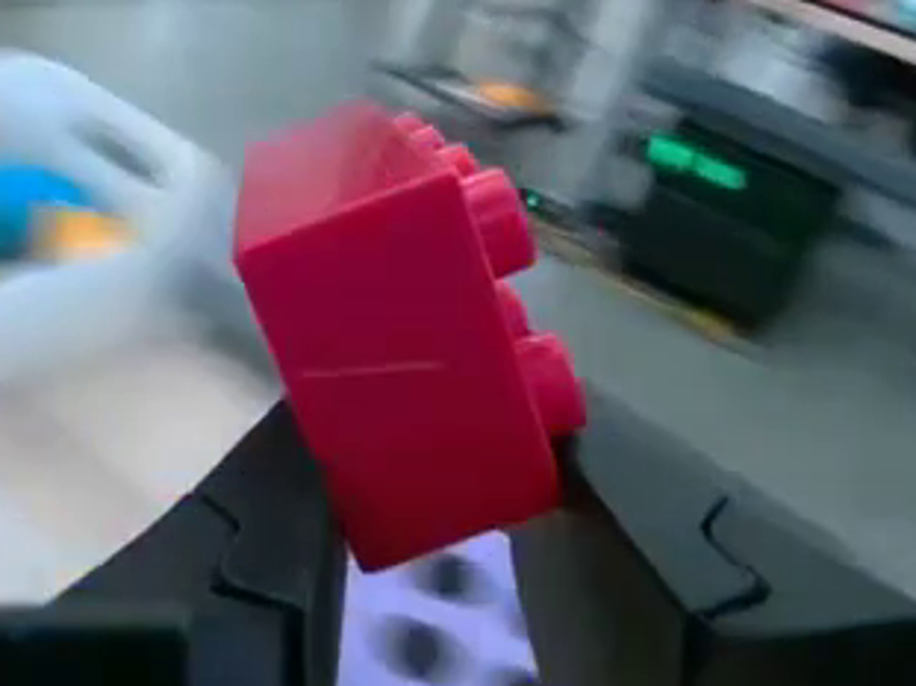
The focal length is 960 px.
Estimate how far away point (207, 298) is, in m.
0.421
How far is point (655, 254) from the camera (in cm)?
275.5
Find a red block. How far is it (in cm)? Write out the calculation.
Pixel: (381, 231)
Endpoints: (282, 373), (504, 286)
Span in pixels = sqrt((504 - 282)**2 + (373 - 286)**2) = 238 px
True span ~ 2.0 cm
Depth = focal length * true span / span in pixels = 960 * 2.0 / 238 = 8.1 cm
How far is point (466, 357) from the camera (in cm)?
8.1
